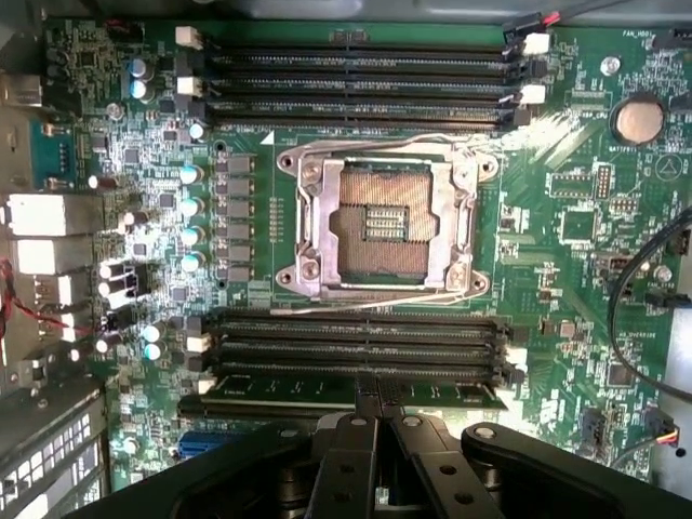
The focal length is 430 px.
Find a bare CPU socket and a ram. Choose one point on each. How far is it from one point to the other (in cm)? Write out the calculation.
Bare CPU socket: at (386, 222), depth ≈ 20.3 cm
Ram: at (314, 389), depth ≈ 19.7 cm
Gap across the image ≈ 8.5 cm
Depth gap = 20.3 - 19.7 = 0.6 cm
Straight-line distance = sqrt(gap across the image^2 + depth gap^2) = sqrt(8.5^2 + 0.6^2) = 8.5 cm
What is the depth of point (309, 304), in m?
0.21
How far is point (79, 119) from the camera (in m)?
0.20
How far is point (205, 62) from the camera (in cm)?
18.3
